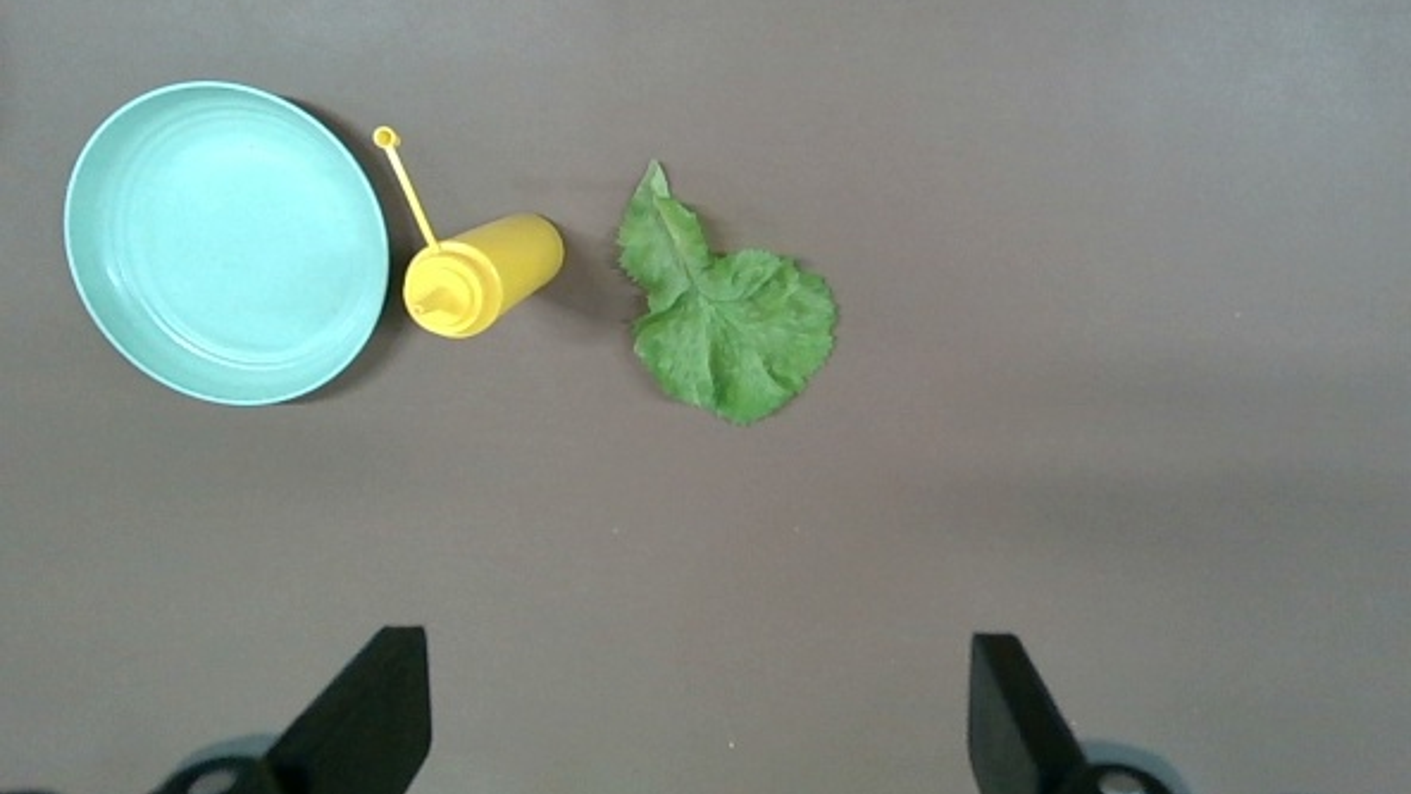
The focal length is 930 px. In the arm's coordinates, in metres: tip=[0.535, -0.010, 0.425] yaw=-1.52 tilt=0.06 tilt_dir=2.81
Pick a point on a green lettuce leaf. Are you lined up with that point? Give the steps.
Green lettuce leaf: pixel (732, 332)
Going straight down, the gripper lands at: (760, 299)
Error right in the image ≈ -0.018 m
Error up in the image ≈ -0.020 m
Image right, in the arm's axes = (cos(yaw), sin(yaw)) = (cos(-1.52), sin(-1.52)) = (0.051, -0.999)
Image up, in the arm's axes = (-sin(yaw), cos(yaw)) = (0.999, 0.051)
Move = error right × image right + error up × image up = -0.018 × (0.051, -0.999) + (-0.020) × (0.999, 0.051) = (-0.021, 0.017) m
Goal = tip + move = (0.535, -0.010) + (-0.021, 0.017) = (0.514, 0.007) m
Distance to move = √((-0.021)² + 0.017²) = 0.027 m
Lined up (within 0.02 m)? 0.027 ≥ 0.02, so no
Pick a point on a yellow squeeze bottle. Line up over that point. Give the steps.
Yellow squeeze bottle: pixel (463, 280)
Going straight down, the gripper lands at: (760, 299)
Error right in the image ≈ -0.136 m
Error up in the image ≈ 0.033 m
Image right, in the arm's axes = (cos(yaw), sin(yaw)) = (cos(-1.52), sin(-1.52)) = (0.051, -0.999)
Image up, in the arm's axes = (-sin(yaw), cos(yaw)) = (0.999, 0.051)
Move = error right × image right + error up × image up = -0.136 × (0.051, -0.999) + 0.033 × (0.999, 0.051) = (0.026, 0.138) m
Goal = tip + move = (0.535, -0.010) + (0.026, 0.138) = (0.561, 0.128) m
Distance to move = √(0.026² + 0.138²) = 0.140 m
Lined up to begin with (within 0.02 m)? 0.140 ≥ 0.02, so no
